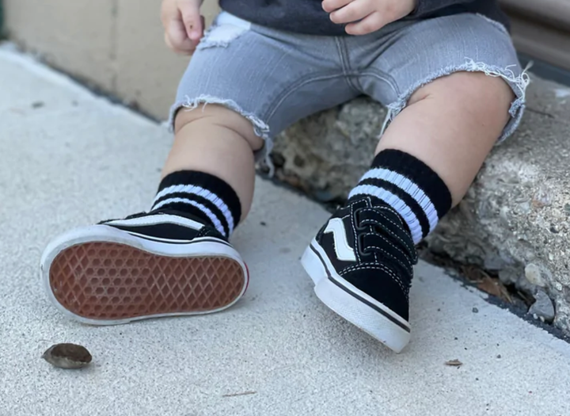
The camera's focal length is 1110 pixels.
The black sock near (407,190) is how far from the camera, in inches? 31.2 inches.
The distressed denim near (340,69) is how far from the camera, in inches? 35.5 inches.
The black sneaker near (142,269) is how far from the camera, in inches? 30.0 inches.
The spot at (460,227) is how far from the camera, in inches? 35.3 inches.
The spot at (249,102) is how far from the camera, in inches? 34.8 inches.
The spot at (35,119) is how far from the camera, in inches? 44.7 inches.
